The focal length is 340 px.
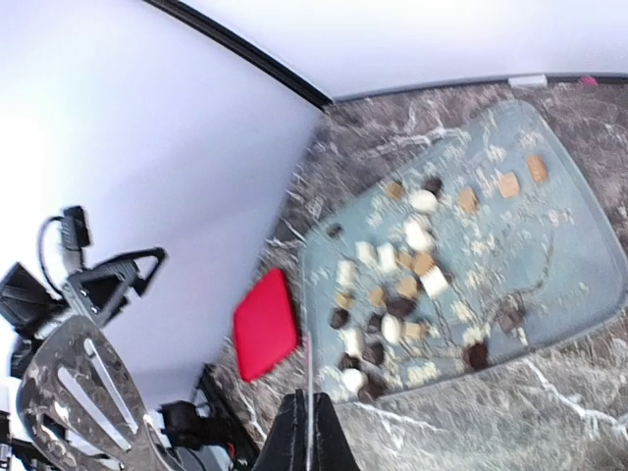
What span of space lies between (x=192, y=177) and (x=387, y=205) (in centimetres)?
41.4

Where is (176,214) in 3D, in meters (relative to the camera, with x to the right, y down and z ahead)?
(-0.272, -0.046, 0.677)

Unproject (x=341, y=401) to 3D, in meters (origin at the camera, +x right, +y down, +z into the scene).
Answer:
(0.053, 0.234, 0.434)

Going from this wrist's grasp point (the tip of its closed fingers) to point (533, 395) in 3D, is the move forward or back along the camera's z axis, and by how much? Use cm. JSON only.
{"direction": "forward", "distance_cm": 16.3}

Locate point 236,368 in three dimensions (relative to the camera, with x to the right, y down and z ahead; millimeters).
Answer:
(-143, 281, 667)

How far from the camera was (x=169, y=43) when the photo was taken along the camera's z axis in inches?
23.29

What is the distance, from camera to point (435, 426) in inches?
12.77

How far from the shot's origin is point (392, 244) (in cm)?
46.6

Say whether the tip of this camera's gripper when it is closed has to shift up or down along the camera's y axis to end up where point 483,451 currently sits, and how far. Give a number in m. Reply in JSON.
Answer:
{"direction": "down", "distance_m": 0.175}

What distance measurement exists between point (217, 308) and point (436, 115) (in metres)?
0.62

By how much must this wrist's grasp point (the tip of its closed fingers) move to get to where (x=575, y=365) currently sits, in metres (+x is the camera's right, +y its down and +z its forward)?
(0.261, 0.073, 0.141)

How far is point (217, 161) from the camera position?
2.313 feet

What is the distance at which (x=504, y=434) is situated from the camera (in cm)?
26.2

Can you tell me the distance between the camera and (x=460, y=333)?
1.123ft

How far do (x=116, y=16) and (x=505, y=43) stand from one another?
709mm

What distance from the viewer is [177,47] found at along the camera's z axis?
0.60 metres

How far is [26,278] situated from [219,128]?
0.50 metres

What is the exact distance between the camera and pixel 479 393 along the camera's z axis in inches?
11.91

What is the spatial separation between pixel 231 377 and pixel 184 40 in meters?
0.73

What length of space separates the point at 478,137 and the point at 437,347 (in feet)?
0.93

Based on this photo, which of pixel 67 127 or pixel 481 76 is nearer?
pixel 481 76

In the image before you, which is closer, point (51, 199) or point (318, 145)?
point (51, 199)

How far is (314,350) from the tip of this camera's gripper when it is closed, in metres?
0.44

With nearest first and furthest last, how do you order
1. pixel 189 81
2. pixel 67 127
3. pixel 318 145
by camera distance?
pixel 67 127 → pixel 189 81 → pixel 318 145

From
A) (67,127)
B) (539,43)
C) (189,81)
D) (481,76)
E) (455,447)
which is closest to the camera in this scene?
(455,447)

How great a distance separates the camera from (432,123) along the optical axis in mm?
492

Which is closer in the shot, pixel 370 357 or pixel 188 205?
pixel 370 357
